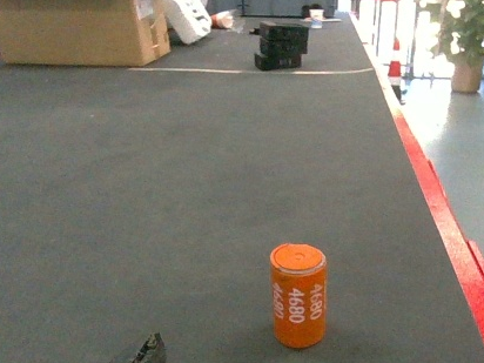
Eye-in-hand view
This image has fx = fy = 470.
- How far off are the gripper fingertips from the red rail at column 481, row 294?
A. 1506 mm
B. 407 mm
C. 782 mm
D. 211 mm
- B.
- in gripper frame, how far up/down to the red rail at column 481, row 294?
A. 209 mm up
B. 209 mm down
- B.
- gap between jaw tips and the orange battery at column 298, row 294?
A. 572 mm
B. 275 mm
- B.
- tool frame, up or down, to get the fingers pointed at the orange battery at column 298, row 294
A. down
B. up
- A.
